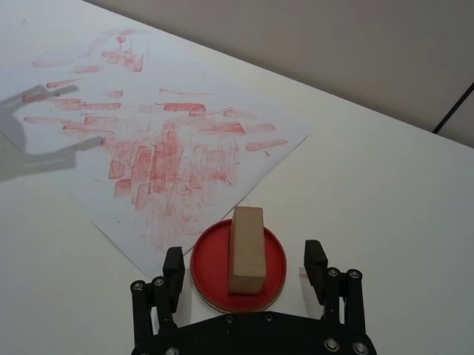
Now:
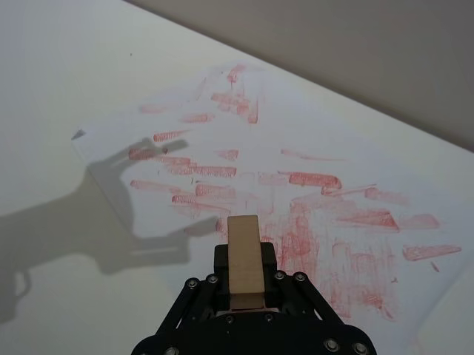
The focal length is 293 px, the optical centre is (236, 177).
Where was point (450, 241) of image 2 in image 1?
[281, 138]
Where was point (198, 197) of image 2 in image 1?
[87, 124]
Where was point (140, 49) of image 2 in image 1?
[33, 18]
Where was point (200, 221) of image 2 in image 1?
[87, 140]
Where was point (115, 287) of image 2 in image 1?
[9, 189]
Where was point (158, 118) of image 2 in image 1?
[51, 71]
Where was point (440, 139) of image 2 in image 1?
[284, 76]
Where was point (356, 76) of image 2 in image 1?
[221, 33]
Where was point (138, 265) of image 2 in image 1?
[31, 173]
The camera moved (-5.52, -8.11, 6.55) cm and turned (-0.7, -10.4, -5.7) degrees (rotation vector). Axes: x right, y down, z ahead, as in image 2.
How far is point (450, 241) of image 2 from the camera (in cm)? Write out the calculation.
Match in image 1: (281, 138)
Lens distortion: small
With the camera's turn undone = (281, 138) rotated by (0.7, 10.4, 5.7) degrees = (342, 140)
Shift in x = 342 - 450 = -108 px
Pixels from centre = 342 - 236 = 106 px
Depth = (focal length × move right - pixels from centre × move ahead) / shift = (293 × (-5.52) - 106 × 6.55) / (-108) = (-1617.36 - 694.3) / (-108) = -2311.66 / (-108) = 21.4 cm
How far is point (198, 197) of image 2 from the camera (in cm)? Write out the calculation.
Match in image 1: (87, 124)
Lens distortion: small
With the camera's turn undone = (87, 124) rotated by (0.7, 10.4, 5.7) degrees = (154, 113)
Shift in y = 113 - 197 = -84 px
Pixels from centre = 113 - 177 = -64 px
Depth = (focal length × move down - pixels from centre × move ahead) / shift = (293 × (-8.11) - (-64) × 6.55) / (-84) = (-2376.23 - (-419.2)) / (-84) = -1957.03 / (-84) = 23.3 cm
